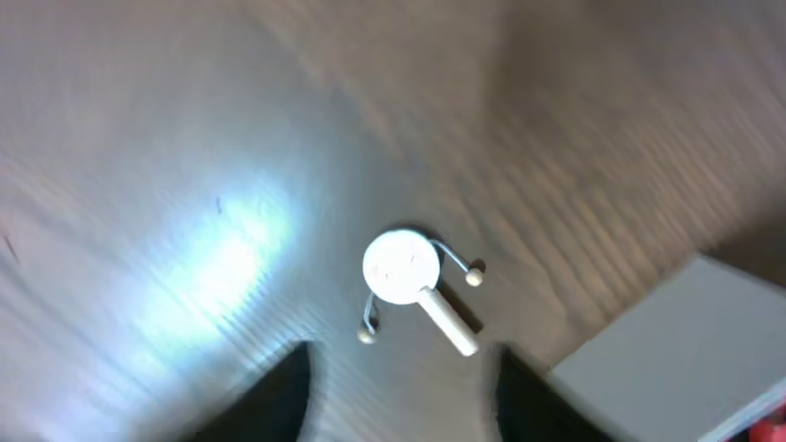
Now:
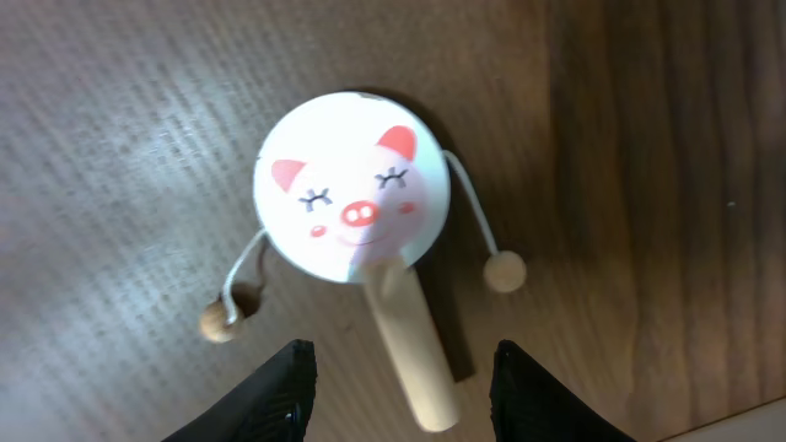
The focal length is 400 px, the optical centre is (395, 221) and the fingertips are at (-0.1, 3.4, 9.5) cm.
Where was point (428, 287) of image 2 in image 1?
[446, 294]
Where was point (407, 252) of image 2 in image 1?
[429, 284]
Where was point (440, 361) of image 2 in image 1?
[462, 325]
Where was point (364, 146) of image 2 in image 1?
[398, 252]
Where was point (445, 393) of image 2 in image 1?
[469, 338]
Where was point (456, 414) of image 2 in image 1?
[476, 347]
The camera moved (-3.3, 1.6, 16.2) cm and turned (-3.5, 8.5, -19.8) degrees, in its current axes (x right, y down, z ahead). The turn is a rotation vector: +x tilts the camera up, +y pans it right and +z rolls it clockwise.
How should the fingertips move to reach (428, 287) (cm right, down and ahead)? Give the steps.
In image 1: (446, 294)
Lens distortion: small
Without the rotation = (446, 294) rotated by (3.5, -8.5, 19.8) degrees = (364, 272)
Parallax in x = 364 - 428 = -64 px
Pixels from centre = 364 - 395 = -31 px
Depth = (focal length * move right - pixels from centre * move ahead) / parallax = (400 * (-3.3) - (-31) * 16.2) / (-64) = (-1320 - (-502.2)) / (-64) = -817.8 / (-64) = 12.8 cm
Right of the camera = (x - centre x) * depth / focal length = (428 - 395) * 12.8 / 400 = 1.1 cm
Down from the camera = (y - centre y) * depth / focal length = (287 - 221) * 12.8 / 400 = 2.1 cm
Offset = (right, down, depth) - fingertips = (1.1, 2.1, 12.8) - (-0.1, 3.4, 9.5) = (1.2, -1.3, 3.3) cm
Between the fingers? no
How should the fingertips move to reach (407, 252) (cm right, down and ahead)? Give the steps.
In image 1: (429, 284)
Lens distortion: small
Without the rotation = (429, 284) rotated by (3.5, -8.5, 19.8) degrees = (352, 257)
Parallax in x = 352 - 407 = -55 px
Pixels from centre = 352 - 395 = -43 px
Depth = (focal length * move right - pixels from centre * move ahead) / parallax = (400 * (-3.3) - (-43) * 16.2) / (-55) = (-1320 - (-696.6)) / (-55) = -623.4 / (-55) = 11.3 cm
Right of the camera = (x - centre x) * depth / focal length = (407 - 395) * 11.3 / 400 = 0.3 cm
Down from the camera = (y - centre y) * depth / focal length = (252 - 221) * 11.3 / 400 = 0.9 cm
Offset = (right, down, depth) - fingertips = (0.3, 0.9, 11.3) - (-0.1, 3.4, 9.5) = (0.4, -2.5, 1.8) cm
Between the fingers? no
